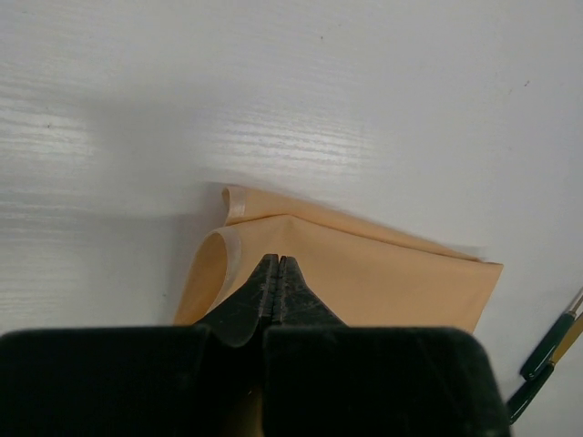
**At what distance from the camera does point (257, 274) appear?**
Approx. 11.9 centimetres

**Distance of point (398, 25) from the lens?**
Approx. 21.9 centimetres

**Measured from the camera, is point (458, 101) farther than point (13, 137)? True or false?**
True

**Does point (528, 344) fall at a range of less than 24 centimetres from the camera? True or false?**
False

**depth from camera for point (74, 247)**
Approx. 17.4 centimetres

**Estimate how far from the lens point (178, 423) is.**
Approx. 3.2 centimetres

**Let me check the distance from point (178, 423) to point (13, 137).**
Approx. 17.6 centimetres

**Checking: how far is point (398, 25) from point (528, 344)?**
Approx. 33.5 centimetres

